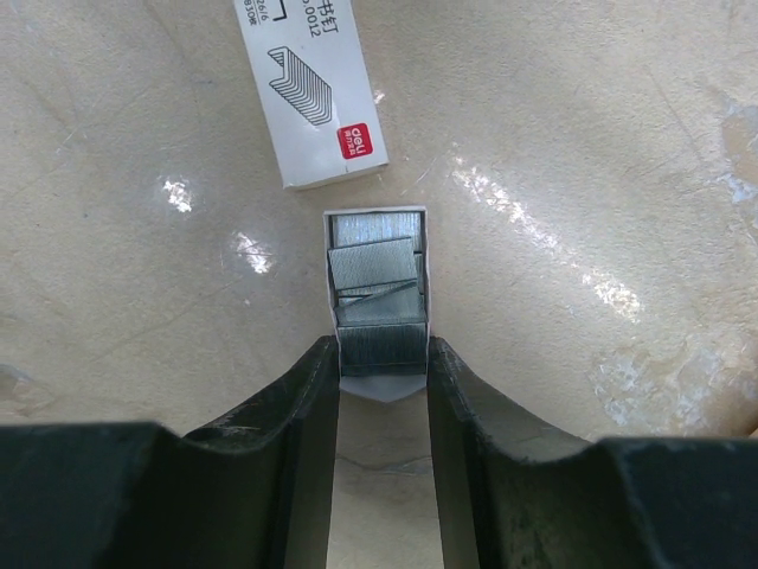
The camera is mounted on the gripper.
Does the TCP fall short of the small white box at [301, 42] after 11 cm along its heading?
No

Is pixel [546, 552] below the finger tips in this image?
Yes

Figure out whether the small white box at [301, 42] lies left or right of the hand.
Left

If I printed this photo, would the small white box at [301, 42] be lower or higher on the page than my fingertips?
Higher

